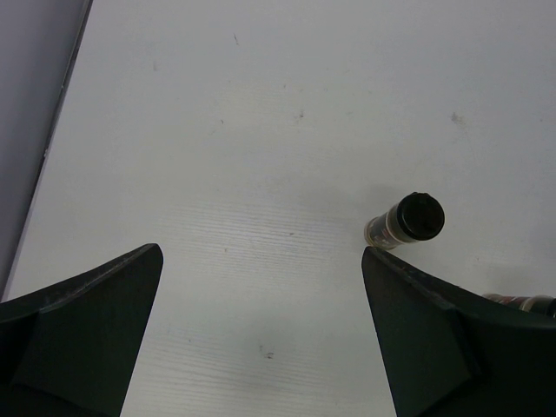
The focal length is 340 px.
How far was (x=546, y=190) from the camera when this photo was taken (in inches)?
15.66

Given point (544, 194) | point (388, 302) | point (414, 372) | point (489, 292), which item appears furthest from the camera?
point (544, 194)

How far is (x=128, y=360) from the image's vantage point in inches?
4.54

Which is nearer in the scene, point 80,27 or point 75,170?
point 75,170

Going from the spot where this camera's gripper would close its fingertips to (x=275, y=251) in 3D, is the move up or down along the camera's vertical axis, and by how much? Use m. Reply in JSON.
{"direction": "down", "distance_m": 0.024}

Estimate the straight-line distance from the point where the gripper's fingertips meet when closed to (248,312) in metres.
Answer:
0.230

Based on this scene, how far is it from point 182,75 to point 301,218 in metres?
0.230

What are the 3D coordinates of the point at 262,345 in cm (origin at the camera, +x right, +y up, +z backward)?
(-1.2, -13.7, -35.4)

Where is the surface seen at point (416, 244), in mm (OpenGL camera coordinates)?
(160, -34, -381)

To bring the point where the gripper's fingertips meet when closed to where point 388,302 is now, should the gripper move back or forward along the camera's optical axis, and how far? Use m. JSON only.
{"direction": "back", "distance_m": 0.032}

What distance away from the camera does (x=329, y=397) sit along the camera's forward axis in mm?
345

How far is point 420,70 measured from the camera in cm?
42.7

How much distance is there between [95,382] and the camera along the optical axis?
0.094 metres

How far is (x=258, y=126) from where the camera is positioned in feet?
1.328

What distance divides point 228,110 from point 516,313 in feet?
1.244

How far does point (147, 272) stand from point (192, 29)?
398 millimetres

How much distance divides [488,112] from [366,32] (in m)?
0.184

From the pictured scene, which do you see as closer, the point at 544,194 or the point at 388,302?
the point at 388,302

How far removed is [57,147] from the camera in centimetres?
39.3

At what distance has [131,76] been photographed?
16.31 inches

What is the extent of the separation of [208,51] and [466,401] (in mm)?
446

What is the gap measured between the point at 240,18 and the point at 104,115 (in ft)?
0.693

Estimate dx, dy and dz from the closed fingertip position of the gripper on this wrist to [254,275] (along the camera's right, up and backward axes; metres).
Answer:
(-0.016, -0.050, -0.219)

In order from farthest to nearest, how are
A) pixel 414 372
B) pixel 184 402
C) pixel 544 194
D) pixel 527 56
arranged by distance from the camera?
pixel 527 56
pixel 544 194
pixel 184 402
pixel 414 372

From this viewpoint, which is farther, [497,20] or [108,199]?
[497,20]

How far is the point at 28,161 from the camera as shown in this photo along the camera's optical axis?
41.1 cm

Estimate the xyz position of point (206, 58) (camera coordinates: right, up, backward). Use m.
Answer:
(-0.085, 0.194, -0.422)
